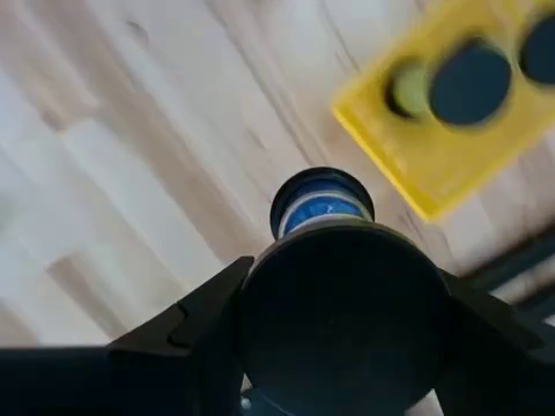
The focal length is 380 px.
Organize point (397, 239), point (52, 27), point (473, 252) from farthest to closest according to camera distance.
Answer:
point (473, 252) > point (52, 27) > point (397, 239)

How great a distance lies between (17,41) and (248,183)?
200 mm

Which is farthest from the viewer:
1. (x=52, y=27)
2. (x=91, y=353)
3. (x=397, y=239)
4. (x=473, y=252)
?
(x=473, y=252)

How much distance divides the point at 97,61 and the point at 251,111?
0.399 ft

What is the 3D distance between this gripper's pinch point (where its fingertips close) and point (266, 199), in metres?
0.21

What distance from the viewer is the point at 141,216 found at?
32.3cm

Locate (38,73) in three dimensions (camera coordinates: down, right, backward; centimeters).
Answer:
(-10.3, -18.1, -29.4)

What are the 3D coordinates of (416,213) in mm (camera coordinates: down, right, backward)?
(5, 123, -324)

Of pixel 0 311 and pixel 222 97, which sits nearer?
pixel 222 97

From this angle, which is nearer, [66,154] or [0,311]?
[66,154]

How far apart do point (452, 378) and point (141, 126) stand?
0.945ft

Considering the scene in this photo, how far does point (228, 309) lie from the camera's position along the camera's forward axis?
0.08 meters

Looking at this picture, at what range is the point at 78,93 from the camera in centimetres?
29.8

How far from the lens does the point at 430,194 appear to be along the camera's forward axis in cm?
31.0

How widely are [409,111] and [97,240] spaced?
0.28 m

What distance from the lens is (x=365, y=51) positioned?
0.29 m

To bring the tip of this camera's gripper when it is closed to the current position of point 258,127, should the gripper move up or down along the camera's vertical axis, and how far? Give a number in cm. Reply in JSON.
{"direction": "up", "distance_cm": 8.4}

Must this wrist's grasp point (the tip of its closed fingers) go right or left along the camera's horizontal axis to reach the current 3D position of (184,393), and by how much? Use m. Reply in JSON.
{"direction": "left", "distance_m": 0.030}

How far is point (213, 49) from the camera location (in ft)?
0.95

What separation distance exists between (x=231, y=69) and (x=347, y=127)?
102mm

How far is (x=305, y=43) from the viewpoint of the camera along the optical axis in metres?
0.29

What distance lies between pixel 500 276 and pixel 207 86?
29.8 cm

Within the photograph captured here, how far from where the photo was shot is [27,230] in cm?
32.6

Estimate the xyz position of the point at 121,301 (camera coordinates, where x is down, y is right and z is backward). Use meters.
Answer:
(0.084, -0.139, -0.343)

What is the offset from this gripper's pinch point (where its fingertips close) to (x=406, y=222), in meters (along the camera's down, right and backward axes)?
(-0.006, 0.098, -0.218)

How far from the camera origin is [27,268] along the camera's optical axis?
335 millimetres

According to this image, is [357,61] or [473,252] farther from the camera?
[473,252]
